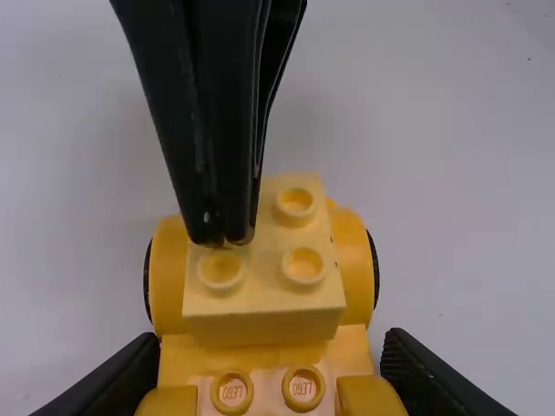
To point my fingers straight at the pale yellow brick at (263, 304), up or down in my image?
up
